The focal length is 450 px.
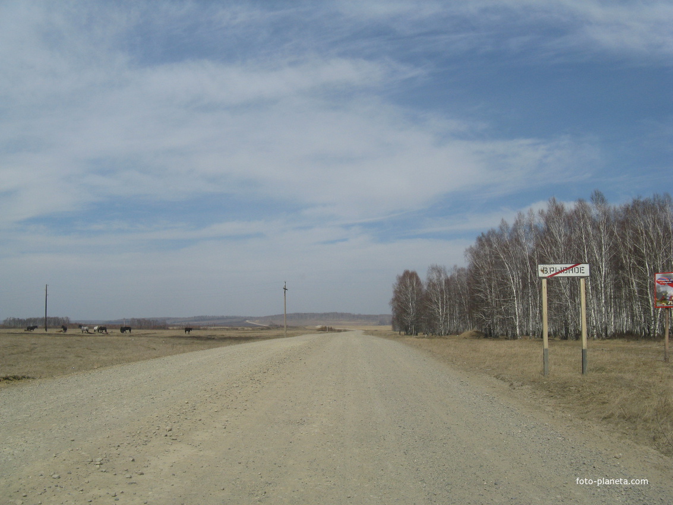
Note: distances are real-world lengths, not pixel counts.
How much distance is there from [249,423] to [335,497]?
3.42 meters

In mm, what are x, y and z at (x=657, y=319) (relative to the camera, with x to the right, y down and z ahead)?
(23784, 4999, 33438)

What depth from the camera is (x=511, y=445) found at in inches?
243

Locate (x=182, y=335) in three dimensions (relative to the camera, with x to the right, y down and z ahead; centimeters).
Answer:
(-2446, 1317, 7169)

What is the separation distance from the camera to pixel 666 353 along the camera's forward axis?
16188mm

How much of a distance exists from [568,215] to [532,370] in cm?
3560

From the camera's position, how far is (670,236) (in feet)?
116

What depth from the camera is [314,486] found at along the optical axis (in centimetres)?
473

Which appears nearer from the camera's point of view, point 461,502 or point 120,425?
point 461,502

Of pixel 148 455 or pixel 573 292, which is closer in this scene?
pixel 148 455

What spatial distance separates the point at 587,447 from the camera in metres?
6.17

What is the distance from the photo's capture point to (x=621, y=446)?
20.5 ft

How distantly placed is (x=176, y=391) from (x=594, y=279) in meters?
39.0

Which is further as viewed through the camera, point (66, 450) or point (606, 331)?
point (606, 331)

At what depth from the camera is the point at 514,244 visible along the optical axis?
157 ft

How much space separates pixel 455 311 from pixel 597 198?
3493 cm

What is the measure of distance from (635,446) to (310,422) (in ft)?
15.6

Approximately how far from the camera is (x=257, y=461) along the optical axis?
18.2ft

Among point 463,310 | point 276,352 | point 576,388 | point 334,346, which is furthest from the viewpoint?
point 463,310

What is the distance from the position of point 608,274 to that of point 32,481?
43.6 metres

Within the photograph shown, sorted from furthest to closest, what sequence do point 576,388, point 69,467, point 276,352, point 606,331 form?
1. point 606,331
2. point 276,352
3. point 576,388
4. point 69,467

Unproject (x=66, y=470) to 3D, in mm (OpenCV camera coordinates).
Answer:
(-3090, 2489, 5156)

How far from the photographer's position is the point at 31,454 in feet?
19.0
